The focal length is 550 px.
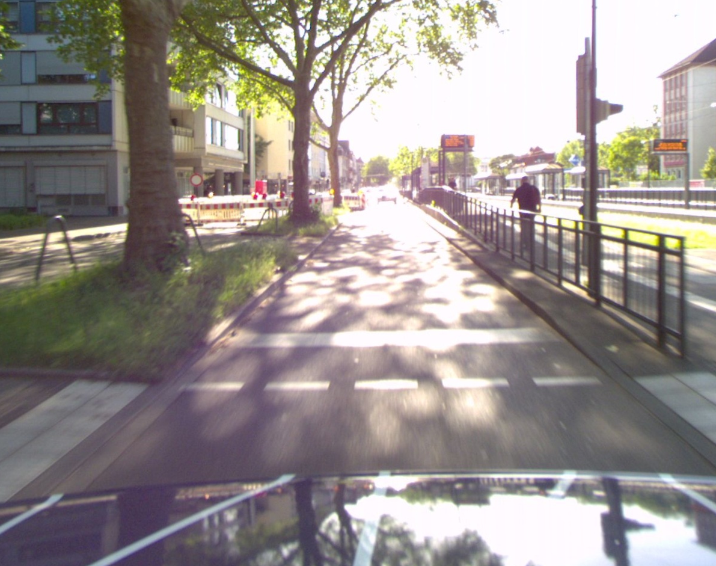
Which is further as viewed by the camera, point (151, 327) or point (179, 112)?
point (179, 112)

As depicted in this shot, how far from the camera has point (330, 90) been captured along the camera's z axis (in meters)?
30.5

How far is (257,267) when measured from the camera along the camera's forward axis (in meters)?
9.43

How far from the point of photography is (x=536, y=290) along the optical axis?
789cm

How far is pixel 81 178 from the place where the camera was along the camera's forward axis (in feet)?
98.6

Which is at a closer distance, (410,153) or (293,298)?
(293,298)

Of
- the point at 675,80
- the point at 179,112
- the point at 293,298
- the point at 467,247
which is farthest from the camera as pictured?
the point at 675,80

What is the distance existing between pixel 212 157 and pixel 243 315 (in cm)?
3187

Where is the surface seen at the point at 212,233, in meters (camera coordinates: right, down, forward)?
(-5.55, -1.96, 21.23)

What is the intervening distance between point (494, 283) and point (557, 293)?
1.31m

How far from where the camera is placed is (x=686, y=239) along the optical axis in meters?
13.9

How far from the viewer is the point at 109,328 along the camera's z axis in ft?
19.6

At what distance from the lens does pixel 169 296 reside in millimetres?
6961

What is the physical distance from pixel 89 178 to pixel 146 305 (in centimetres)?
2697

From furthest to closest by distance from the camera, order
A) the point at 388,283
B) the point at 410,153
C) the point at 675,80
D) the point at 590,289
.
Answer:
the point at 675,80 → the point at 410,153 → the point at 388,283 → the point at 590,289

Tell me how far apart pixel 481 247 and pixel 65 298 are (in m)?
8.87

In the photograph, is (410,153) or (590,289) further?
(410,153)

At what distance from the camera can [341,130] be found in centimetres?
3120

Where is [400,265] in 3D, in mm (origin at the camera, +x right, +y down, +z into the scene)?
(961, -423, 12246)

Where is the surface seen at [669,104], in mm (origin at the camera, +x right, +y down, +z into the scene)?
(44369, -25094, 72867)

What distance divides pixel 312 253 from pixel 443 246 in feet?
11.8

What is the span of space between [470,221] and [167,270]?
9.98 meters

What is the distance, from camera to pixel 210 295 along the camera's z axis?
752cm
